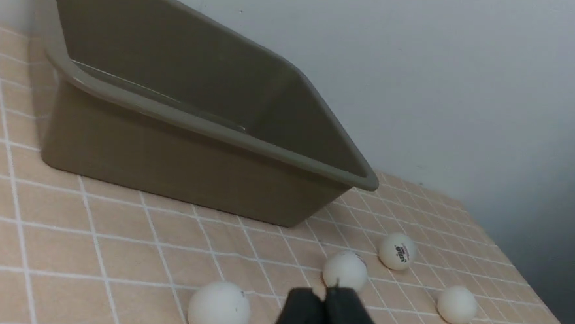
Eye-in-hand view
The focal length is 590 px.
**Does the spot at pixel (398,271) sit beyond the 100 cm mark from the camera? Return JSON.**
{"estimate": false}

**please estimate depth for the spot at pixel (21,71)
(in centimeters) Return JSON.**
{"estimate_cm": 48.4}

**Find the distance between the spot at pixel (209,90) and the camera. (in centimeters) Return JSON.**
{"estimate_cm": 62.9}

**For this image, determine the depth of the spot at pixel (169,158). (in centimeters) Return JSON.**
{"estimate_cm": 42.9}

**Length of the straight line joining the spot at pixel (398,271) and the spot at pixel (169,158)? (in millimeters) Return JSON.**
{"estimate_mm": 310}

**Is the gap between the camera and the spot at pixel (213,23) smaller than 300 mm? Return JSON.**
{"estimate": false}

